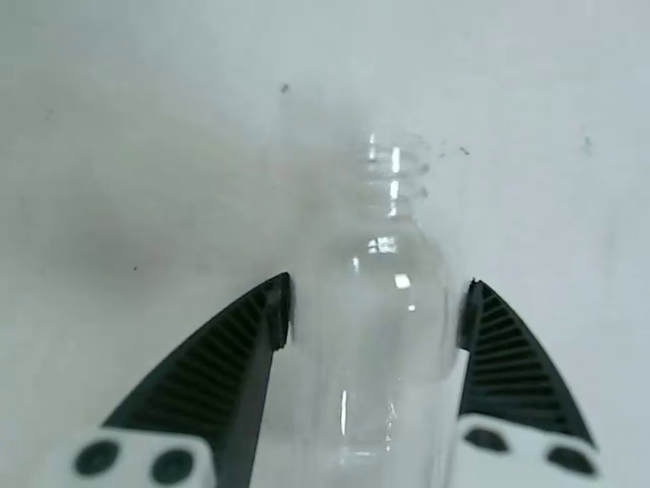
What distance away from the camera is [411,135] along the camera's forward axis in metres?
0.130

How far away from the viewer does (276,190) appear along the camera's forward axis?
134 millimetres

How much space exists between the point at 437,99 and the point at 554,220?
0.052m

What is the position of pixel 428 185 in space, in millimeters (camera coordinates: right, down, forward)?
(28, -17, 135)

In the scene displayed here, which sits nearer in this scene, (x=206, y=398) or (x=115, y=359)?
(x=206, y=398)

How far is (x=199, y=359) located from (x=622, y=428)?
15.3 cm

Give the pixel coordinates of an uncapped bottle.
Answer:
(391, 336)

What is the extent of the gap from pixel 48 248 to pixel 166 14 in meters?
0.076

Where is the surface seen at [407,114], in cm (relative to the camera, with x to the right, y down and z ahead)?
(2.1, -3.6, 12.8)

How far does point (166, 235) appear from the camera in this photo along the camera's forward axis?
0.451 ft

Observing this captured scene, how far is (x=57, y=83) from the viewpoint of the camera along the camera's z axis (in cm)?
12.1

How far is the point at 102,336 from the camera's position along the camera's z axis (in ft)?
0.487

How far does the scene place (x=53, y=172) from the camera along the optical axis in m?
0.129

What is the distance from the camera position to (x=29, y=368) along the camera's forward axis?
0.497 feet

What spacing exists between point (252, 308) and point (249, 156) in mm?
43

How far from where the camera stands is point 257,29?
119 millimetres
